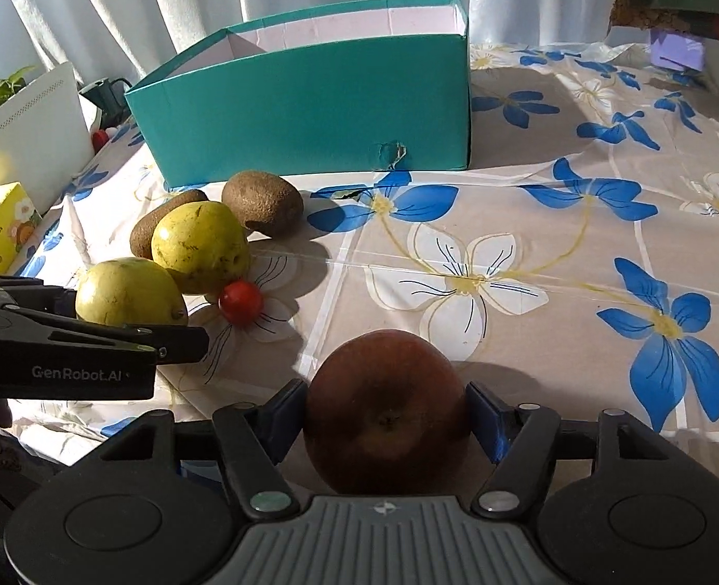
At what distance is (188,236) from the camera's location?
19.8 centimetres

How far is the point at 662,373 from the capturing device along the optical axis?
0.153m

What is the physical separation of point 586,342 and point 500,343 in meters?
0.047

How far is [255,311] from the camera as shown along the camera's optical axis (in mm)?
211

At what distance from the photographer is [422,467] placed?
104 mm

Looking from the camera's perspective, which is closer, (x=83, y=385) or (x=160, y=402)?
(x=83, y=385)

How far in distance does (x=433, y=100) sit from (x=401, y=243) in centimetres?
10.3

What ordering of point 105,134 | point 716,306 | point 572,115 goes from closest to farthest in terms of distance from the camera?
point 716,306 < point 572,115 < point 105,134

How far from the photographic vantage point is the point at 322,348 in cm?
20.2

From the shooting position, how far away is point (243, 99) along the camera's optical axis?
0.258 m

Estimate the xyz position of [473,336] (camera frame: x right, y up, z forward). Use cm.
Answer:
(5.8, -2.3, 19.1)

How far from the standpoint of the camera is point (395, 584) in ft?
0.128

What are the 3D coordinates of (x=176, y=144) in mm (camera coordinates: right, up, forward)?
(-165, 131, 301)

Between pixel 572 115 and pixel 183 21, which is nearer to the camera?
pixel 572 115

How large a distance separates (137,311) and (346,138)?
0.631 ft

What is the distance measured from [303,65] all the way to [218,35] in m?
0.256

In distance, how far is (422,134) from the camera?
0.261 m

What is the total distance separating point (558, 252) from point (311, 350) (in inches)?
6.20

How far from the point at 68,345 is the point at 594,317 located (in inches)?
9.60

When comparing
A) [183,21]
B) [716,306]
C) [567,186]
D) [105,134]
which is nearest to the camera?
[716,306]

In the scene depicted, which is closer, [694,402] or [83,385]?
[83,385]

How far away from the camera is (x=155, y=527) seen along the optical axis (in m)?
0.046

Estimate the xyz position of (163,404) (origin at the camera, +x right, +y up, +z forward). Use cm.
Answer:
(-11.3, -6.3, 19.5)
